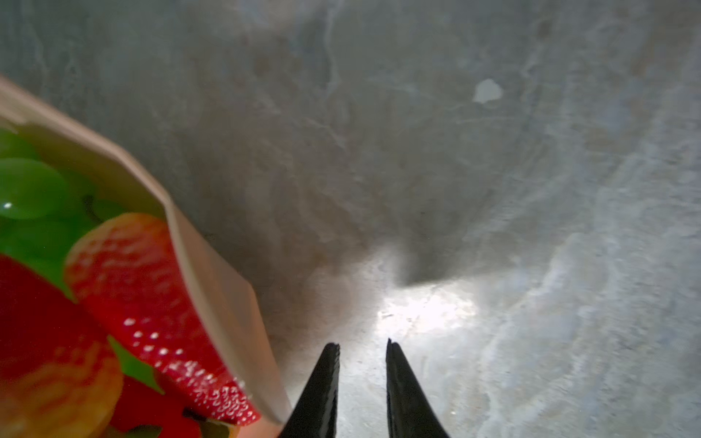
How far back from the lens is the strawberries at pixel (144,288)?
A: 7.6 cm B: 4.9 cm C: 11.8 cm
A

So how far is the strawberries at pixel (144,288) from the point at (329,200)?
A: 6.9 cm B: 11.7 cm
A

Farther one, the point at (291,245) or the point at (609,109)?
A: the point at (291,245) B: the point at (609,109)
A

Looking at this photo, is the point at (193,191) or the point at (385,173) farther from where the picture was taken?
A: the point at (193,191) B: the point at (385,173)
A

The point at (364,35) is how far from the camera?
A: 17.7 cm B: 8.8 cm
B

please estimate depth for the point at (111,80)
A: 11.9 cm B: 1.8 cm C: 3.4 cm D: 6.4 cm
A

Measure the straight-line distance from the point at (385,173) to the point at (364,35).
A: 4.6 cm B: 8.9 cm
A

